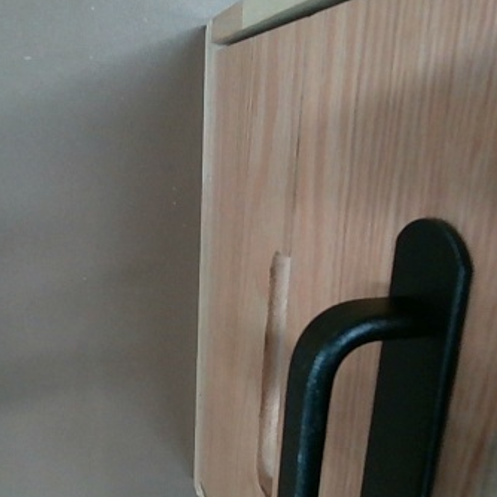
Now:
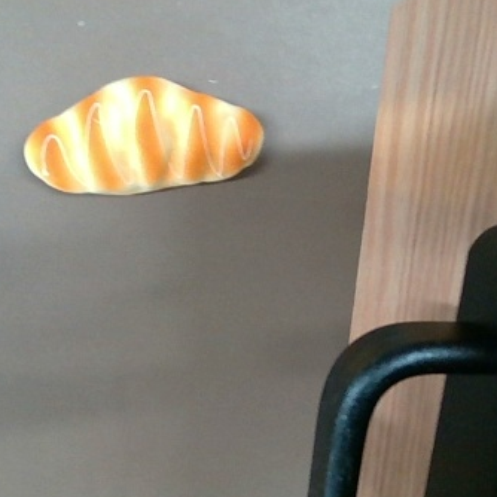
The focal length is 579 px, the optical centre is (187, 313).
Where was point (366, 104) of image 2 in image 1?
[24, 75]
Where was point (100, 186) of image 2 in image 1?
out of view
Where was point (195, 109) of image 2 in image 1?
out of view
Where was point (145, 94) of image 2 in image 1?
out of view
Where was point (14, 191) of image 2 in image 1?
out of view
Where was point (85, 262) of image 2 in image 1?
out of view
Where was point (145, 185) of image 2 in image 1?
out of view
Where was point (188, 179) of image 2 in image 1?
out of view
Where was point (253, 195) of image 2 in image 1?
out of view
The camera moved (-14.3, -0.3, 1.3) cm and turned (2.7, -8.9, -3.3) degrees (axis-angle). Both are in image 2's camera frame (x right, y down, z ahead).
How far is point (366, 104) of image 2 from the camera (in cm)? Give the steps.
In image 1: (24, 75)
Lens distortion: small
Corrected for the turn = (24, 75) rotated by (-2.7, 8.9, 3.3) degrees = (132, 107)
Shift in x = 132 - 366 = -234 px
Pixels from centre = 132 - 187 = -55 px
Depth = (focal length * move right - pixels from centre * move ahead) / shift = (579 * (-14.3) - (-55) * 1.3) / (-234) = (-8279.7 - (-71.5)) / (-234) = -8208.2 / (-234) = 35.1 cm
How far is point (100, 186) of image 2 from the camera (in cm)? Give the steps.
In image 1: out of view, so can't triangulate
Depth by eye: about 32.8 cm
